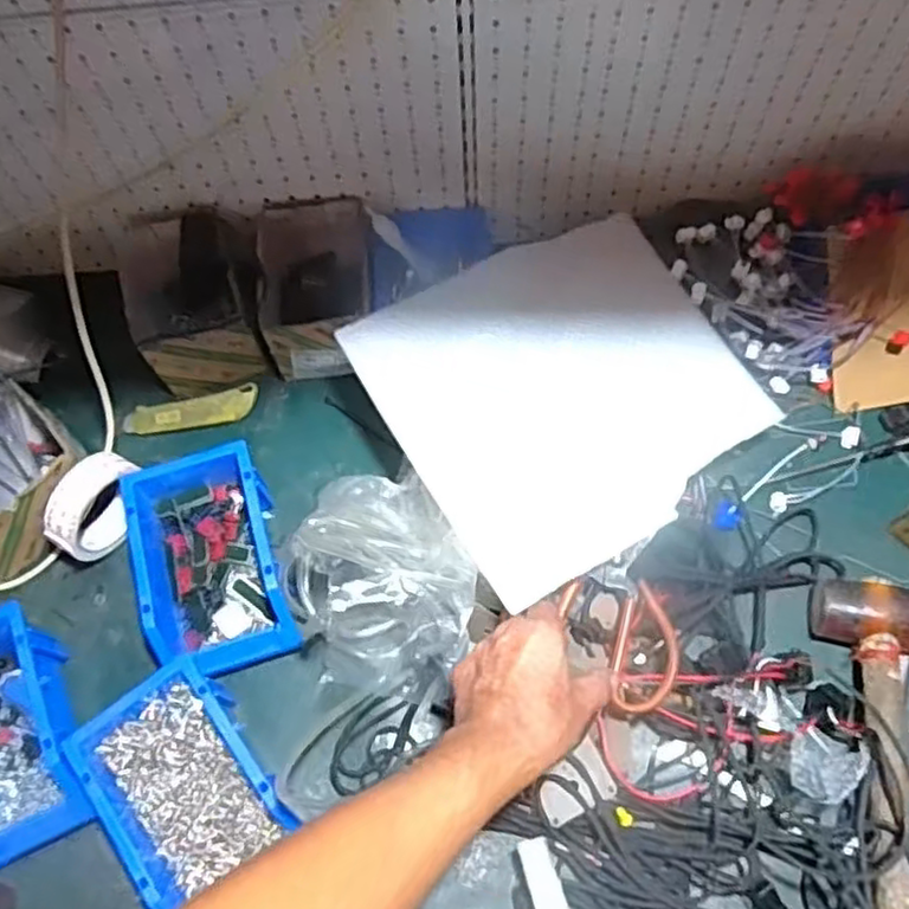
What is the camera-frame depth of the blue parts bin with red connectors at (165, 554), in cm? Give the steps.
Edges: (180, 458), (228, 673)
True size across the line of sight ≈ 19.6 cm
Size in pixels = √((228 − 180)² + (673 − 458)²) = 220 px
Focal length ≈ 800 px
Distance = focal length × true size / size in pixels = 800 × 19.6 / 220 = 71.3 cm
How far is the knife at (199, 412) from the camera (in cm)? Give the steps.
Edges: (122, 428), (257, 399)
True size across the line of sight ≈ 13.7 cm
Size in pixels = √((257 − 122)² + (428 − 399)²) = 138 px
Distance = focal length × true size / size in pixels = 800 × 13.7 / 138 = 79.4 cm
